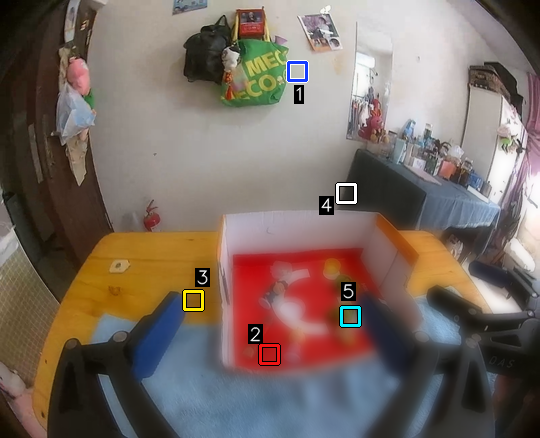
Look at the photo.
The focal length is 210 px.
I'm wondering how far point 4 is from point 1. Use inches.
approx. 33.8 inches
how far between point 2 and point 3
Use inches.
approx. 6.0 inches
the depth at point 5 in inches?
approx. 11.0 inches
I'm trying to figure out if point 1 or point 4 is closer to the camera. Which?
point 1
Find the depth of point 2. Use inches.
approx. 9.5 inches
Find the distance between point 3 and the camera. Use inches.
approx. 12.3 inches
